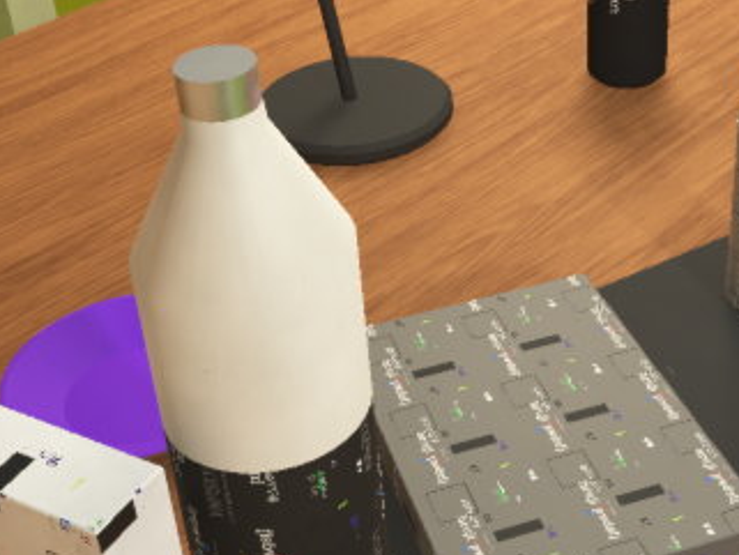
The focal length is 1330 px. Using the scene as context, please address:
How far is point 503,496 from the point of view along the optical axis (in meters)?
0.682

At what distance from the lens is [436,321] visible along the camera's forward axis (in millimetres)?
804

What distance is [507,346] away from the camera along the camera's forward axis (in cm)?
77.9

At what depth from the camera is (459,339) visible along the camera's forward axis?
78.7 centimetres

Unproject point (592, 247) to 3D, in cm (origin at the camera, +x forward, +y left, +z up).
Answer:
(89.9, -15.2, 2.0)

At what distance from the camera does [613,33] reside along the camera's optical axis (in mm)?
1047

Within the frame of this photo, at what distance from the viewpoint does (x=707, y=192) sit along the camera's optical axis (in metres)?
0.943

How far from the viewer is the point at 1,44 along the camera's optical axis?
4.075 feet

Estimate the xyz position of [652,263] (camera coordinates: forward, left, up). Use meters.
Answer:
(0.878, -0.189, 0.009)

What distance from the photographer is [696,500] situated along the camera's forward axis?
0.667 meters

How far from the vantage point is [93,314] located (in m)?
0.849
